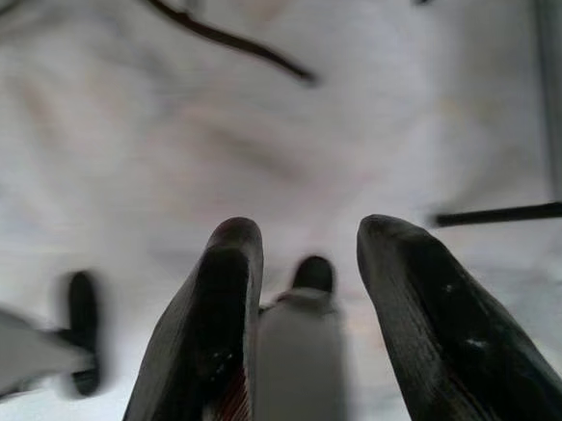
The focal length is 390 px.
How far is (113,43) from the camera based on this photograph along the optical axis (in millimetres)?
705

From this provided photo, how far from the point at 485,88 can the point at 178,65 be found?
572mm

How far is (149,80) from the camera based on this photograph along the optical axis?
27.28 inches

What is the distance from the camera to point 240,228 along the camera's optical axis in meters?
0.089

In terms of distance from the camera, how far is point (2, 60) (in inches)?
27.67

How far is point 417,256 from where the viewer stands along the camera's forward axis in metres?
0.070

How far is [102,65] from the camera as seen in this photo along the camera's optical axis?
700 millimetres

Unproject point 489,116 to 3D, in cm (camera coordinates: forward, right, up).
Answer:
(72.8, 38.6, 17.5)

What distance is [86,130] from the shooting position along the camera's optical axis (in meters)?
0.682

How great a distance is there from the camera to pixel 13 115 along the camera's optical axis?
687mm

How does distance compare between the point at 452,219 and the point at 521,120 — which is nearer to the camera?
the point at 452,219

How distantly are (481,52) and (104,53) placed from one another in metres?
0.710

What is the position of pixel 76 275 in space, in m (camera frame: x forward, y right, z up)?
(0.517, -0.275, -0.087)

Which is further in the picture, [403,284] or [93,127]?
[93,127]

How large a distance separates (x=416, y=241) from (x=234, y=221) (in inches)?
1.71

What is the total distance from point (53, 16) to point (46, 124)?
214 mm

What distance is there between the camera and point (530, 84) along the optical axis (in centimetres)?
74.7

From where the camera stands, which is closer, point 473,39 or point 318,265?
point 318,265

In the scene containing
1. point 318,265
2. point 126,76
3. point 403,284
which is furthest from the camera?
point 126,76

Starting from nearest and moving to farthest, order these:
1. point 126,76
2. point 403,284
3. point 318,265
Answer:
1. point 403,284
2. point 318,265
3. point 126,76

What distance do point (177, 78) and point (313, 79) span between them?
24.4 centimetres

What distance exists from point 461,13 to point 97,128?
0.716 metres

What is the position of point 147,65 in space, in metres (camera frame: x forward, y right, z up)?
(0.697, -0.242, 0.263)
